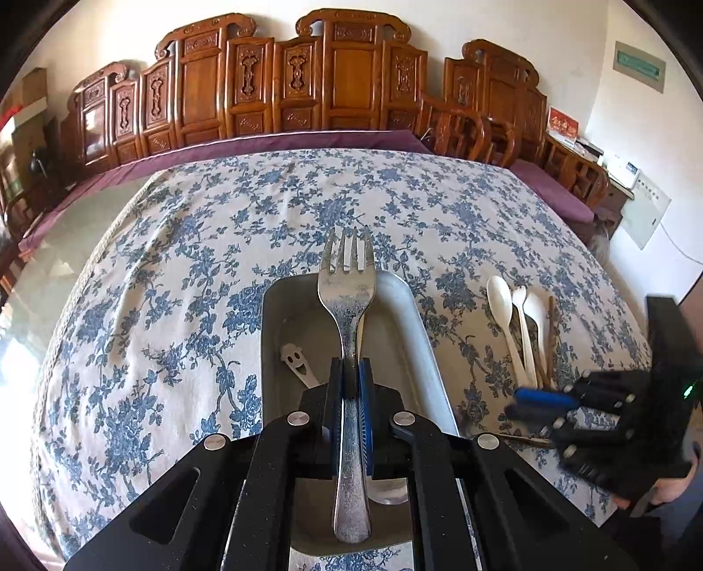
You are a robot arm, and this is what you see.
[request] How far away from the viewer does the spot at column 175, row 329 sit?
A: 5.9 inches
B: 9.4 inches
[reply] B
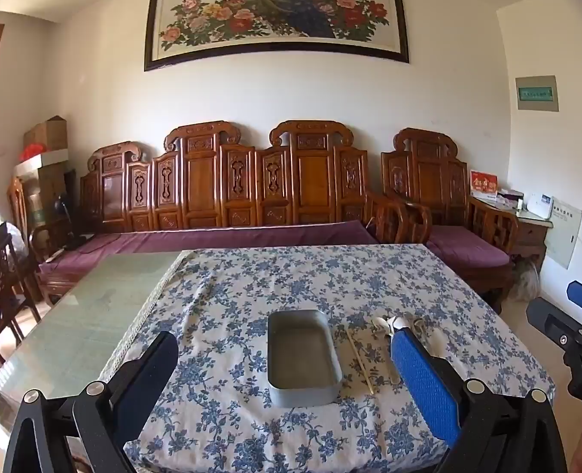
[request] How far away from the viewer does the spot at column 251, row 133 sit?
A: 124.8 inches
B: 63.2 inches
C: 88.8 inches
D: 175.5 inches
[reply] B
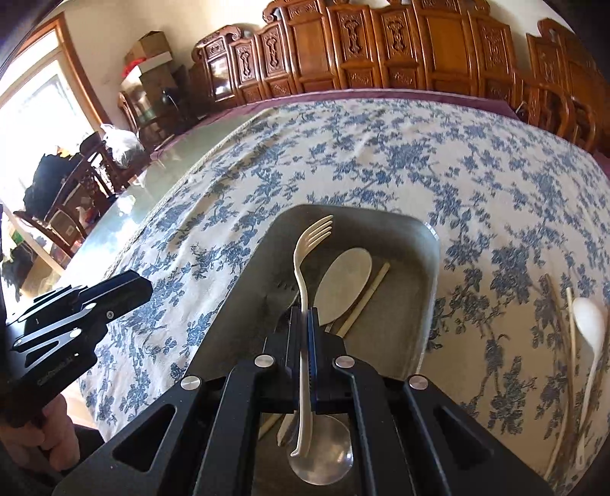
[request] How far away from the viewer does the spot at column 487, row 267 sit?
A: 9.7 inches
B: 14.9 inches
C: 6.3 inches
D: 22.8 inches
[reply] C
